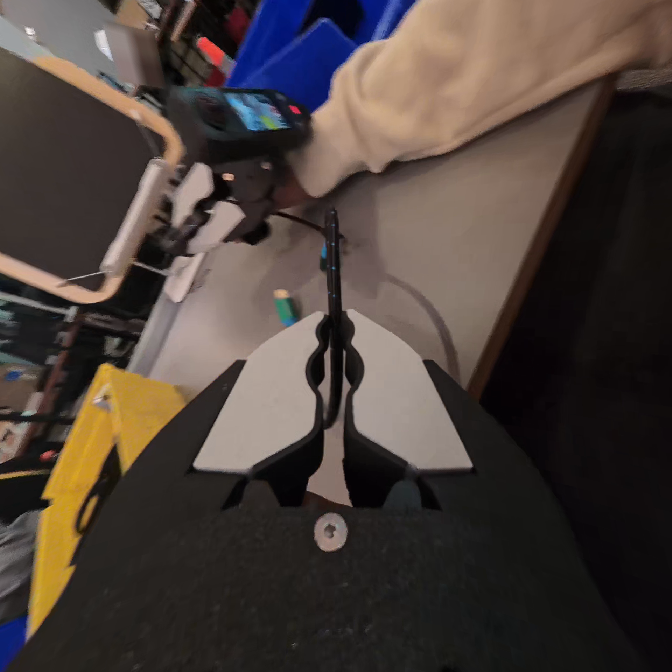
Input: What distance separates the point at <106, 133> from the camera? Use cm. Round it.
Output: 45cm.
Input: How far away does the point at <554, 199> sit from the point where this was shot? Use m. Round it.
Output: 0.18m.
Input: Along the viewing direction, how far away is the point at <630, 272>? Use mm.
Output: 199mm.
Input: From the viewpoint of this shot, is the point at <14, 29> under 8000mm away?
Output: Yes.
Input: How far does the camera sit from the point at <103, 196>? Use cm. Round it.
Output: 46cm.
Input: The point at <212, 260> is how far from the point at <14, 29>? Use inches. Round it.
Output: 279in.
